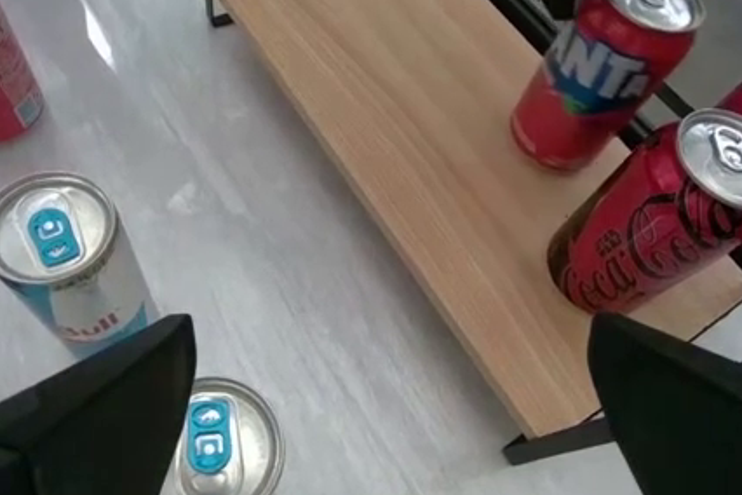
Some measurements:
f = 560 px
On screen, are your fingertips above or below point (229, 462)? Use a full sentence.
The fingertips appear above point (229, 462) in the image.

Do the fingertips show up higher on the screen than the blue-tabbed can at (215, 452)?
Yes.

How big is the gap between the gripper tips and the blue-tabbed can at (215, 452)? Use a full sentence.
The blue-tabbed can at (215, 452) sits 12.1 cm from the gripper's fingertips.

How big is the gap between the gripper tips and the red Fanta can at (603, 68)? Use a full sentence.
The red Fanta can at (603, 68) sits 27.6 cm from the gripper's fingertips.

